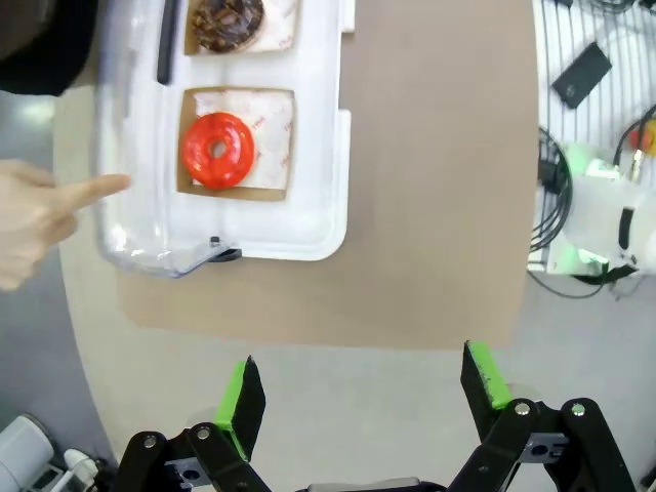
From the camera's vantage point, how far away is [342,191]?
426mm

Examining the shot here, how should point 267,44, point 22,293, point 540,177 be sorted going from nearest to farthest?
point 267,44 < point 540,177 < point 22,293

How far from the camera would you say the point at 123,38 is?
37.3 centimetres

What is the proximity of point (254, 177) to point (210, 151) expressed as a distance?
0.194 ft

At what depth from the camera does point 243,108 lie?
39.1cm

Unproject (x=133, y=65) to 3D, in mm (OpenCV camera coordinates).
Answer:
(-236, -238, 386)

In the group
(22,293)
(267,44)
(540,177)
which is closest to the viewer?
(267,44)

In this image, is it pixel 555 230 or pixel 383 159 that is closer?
pixel 383 159

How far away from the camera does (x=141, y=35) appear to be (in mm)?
377

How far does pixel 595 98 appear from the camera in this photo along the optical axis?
54.6 centimetres

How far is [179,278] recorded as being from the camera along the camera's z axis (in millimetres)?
444

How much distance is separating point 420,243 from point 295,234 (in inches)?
6.06

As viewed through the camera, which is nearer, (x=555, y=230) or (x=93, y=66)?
(x=93, y=66)

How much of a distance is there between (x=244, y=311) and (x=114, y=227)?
21.3 centimetres

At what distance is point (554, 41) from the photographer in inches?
20.72

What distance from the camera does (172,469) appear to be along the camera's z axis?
8.8 cm

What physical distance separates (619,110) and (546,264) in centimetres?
37.8

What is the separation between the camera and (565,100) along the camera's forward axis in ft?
1.765

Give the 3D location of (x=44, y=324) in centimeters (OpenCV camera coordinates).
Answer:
(-130.1, 33.3, 139.3)

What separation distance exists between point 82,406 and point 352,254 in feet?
5.924

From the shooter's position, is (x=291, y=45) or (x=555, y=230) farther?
(x=555, y=230)

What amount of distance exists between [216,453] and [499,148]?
464 mm

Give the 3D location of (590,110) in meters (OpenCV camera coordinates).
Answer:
(0.524, -0.278, 0.546)
